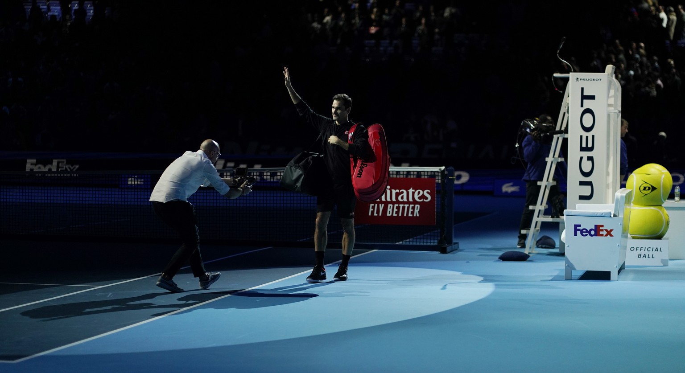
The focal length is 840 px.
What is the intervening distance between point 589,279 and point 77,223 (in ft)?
36.2

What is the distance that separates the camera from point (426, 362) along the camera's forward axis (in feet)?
19.6

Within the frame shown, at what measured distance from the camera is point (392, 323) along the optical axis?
739 cm

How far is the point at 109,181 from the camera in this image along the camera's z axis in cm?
2667

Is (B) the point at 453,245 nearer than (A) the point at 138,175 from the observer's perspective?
Yes

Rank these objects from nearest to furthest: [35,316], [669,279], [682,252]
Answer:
[35,316] → [669,279] → [682,252]

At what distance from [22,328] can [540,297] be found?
4.97 metres

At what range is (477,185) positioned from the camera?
25.4 m

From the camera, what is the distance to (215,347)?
6.44 m

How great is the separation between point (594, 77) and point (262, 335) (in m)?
6.32

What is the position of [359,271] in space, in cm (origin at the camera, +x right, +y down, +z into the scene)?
(21, 108, 1066)

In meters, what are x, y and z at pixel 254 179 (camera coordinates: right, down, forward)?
(-0.98, -0.08, 9.41)

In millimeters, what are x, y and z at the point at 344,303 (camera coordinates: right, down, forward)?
(15, 1160, 8352)

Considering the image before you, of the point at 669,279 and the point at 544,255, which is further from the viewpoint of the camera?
the point at 544,255

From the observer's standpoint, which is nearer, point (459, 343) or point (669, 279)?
point (459, 343)

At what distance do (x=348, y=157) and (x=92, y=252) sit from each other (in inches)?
197

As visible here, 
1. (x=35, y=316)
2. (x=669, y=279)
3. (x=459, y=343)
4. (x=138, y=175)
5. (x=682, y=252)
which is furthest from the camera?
(x=138, y=175)

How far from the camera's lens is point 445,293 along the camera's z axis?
8.91 metres

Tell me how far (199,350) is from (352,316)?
1.80 m

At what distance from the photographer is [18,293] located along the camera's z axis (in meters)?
9.03

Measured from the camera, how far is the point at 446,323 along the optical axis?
7.35 m

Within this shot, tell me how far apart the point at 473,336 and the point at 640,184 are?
5.63 metres

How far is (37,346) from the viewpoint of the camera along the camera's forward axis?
6.52m
